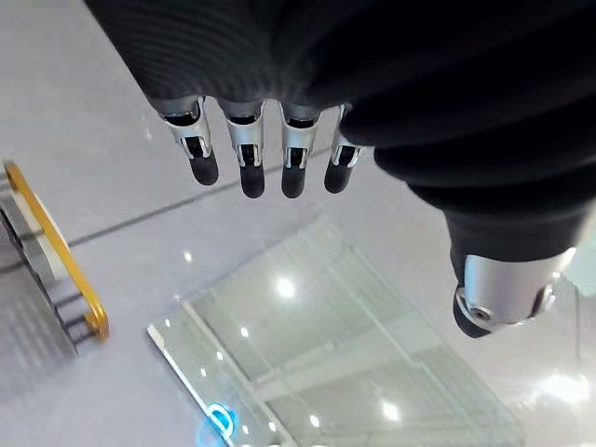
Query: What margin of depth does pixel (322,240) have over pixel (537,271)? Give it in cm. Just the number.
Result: 67.6
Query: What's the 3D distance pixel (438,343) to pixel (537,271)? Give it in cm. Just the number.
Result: 77.1
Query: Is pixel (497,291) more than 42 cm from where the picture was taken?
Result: No
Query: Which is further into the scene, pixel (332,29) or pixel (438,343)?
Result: pixel (438,343)
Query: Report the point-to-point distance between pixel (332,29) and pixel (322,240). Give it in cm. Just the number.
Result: 80.6
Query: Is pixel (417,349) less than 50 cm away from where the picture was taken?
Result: No
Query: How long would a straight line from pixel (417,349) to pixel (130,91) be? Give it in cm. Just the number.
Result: 113.5
